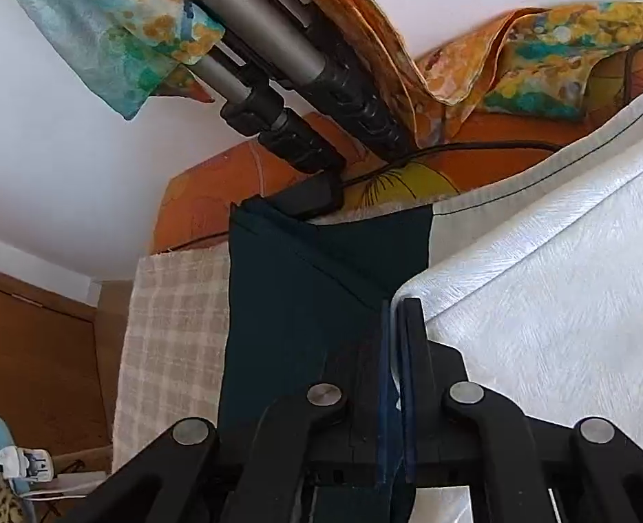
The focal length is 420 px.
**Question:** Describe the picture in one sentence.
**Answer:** A black gripper is at a dark green and silvery white fabric over a beige checked surface, with colourful patterned cloth and another black and grey device behind.

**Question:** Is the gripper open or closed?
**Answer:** Closed, or nearly so

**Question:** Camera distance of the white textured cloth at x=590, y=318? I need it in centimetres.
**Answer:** Around 11.5 cm.

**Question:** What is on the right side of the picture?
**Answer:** Shiny, silvery white fabric

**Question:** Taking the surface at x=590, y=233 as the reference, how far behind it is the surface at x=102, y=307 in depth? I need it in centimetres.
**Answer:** Around 129.7 cm.

